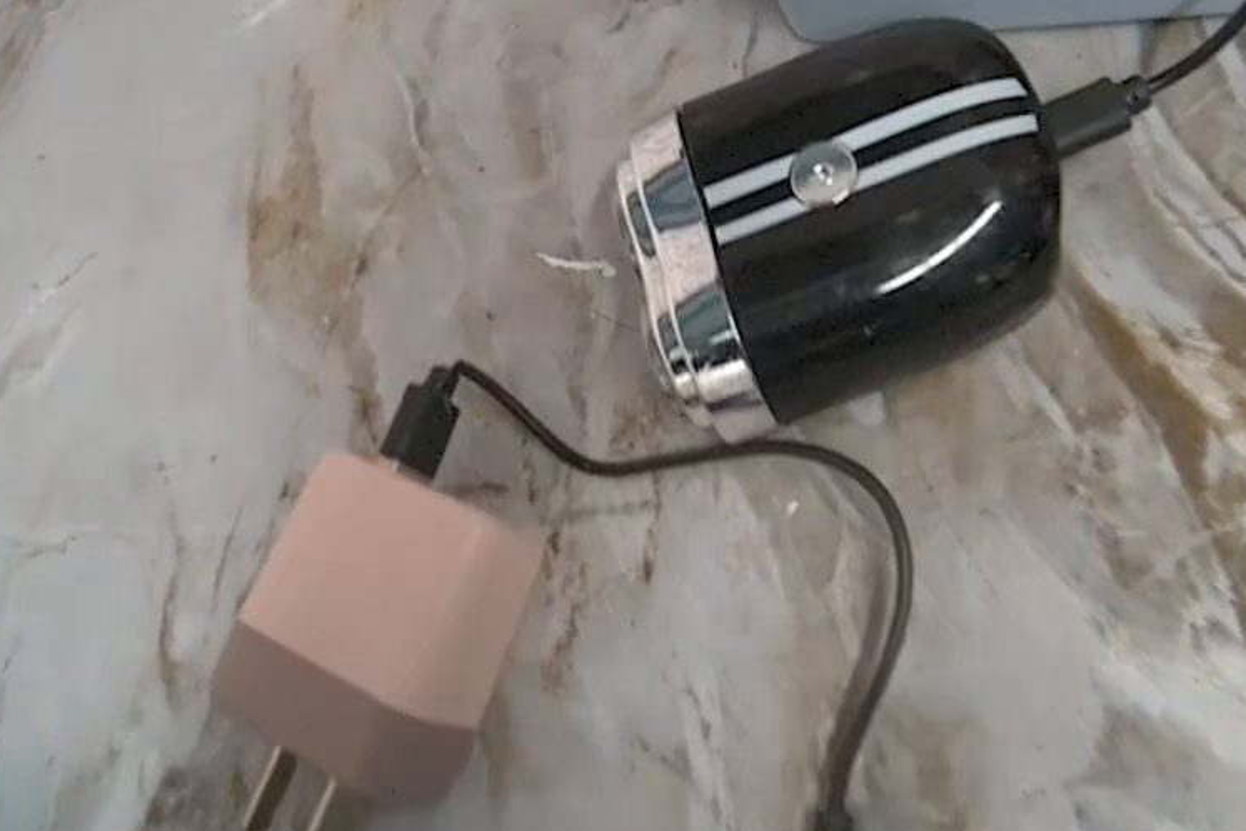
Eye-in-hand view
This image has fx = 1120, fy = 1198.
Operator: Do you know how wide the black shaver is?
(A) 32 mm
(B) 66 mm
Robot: B
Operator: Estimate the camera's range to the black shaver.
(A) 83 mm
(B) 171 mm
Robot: B
